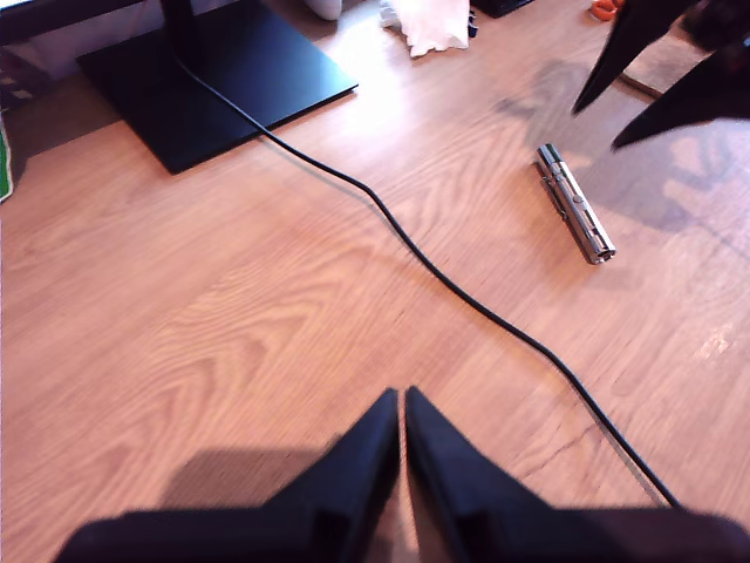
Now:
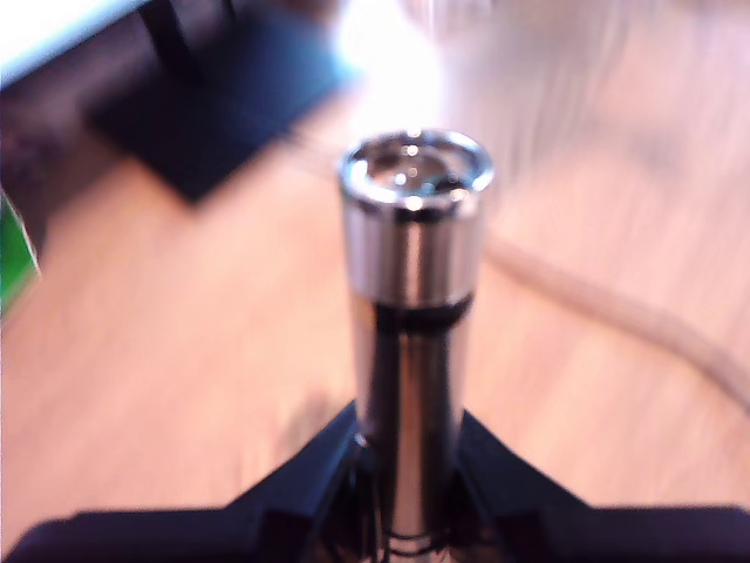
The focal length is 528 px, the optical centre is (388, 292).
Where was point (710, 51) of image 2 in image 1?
hidden
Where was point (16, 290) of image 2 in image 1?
out of view
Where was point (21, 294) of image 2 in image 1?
out of view
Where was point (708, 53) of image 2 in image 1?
hidden
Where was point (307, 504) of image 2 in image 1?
on the gripper
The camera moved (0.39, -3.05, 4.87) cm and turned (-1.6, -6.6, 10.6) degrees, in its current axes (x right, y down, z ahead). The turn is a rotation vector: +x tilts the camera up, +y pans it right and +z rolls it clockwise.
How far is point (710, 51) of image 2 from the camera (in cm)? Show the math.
Same point in image 1: hidden, so can't triangulate
Depth ≈ 39.7 cm
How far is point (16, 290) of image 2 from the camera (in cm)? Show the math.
Same point in image 1: out of view, so can't triangulate
Depth ≈ 36.4 cm
